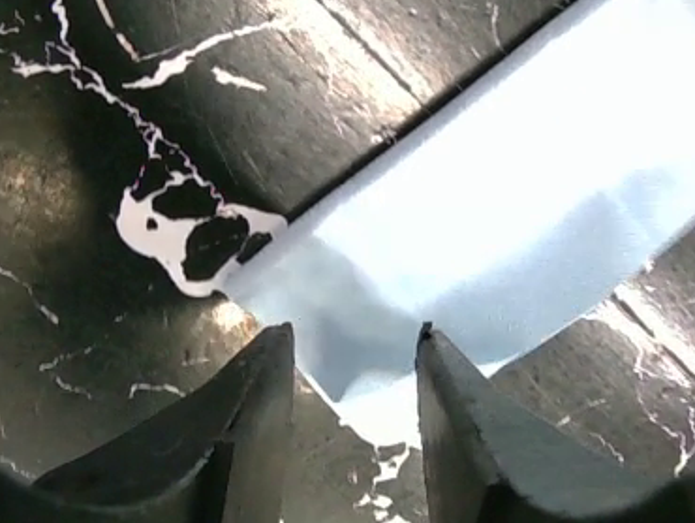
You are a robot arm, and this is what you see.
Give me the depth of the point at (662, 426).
Around 9 in
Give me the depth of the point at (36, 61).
Around 5 in
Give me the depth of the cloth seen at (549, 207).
Around 7 in
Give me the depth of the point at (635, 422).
Around 8 in
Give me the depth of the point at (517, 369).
Around 8 in
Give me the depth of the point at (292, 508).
Around 8 in
